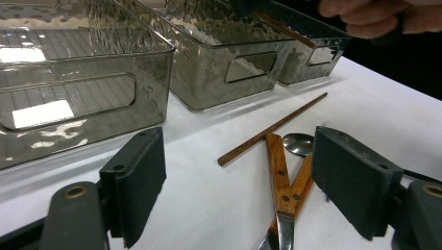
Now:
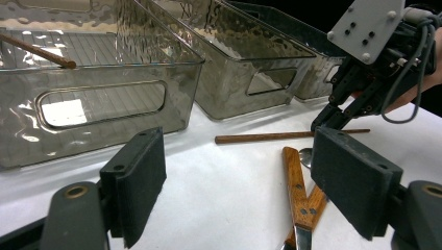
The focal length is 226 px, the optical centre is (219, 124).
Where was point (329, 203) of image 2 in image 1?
[314, 187]
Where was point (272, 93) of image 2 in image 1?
[253, 79]
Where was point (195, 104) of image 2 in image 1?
[174, 96]
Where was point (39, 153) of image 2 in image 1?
out of view
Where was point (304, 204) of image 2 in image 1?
[287, 191]
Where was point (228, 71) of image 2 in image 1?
[203, 58]
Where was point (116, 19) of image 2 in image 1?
[87, 12]
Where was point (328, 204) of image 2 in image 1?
[313, 189]
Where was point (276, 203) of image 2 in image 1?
[259, 191]
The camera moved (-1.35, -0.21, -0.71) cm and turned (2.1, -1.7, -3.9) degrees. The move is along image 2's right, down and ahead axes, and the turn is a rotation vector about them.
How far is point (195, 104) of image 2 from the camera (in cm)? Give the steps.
In image 1: (174, 96)
Lens distortion: small
Without the rotation = (174, 96) rotated by (-2.1, 1.7, 3.9) degrees = (183, 102)
Shift in x = 183 - 195 = -12 px
Pixels from centre = 183 - 219 = -36 px
Depth = (focal length · move right - pixels from centre · move ahead) / shift = (226 · (-1.35) - (-36) · (-0.71)) / (-12) = (-305.1 - 25.56) / (-12) = -330.66 / (-12) = 27.6 cm
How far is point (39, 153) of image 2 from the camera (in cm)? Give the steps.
In image 1: out of view, so can't triangulate
Depth by eye ≈ 15.3 cm
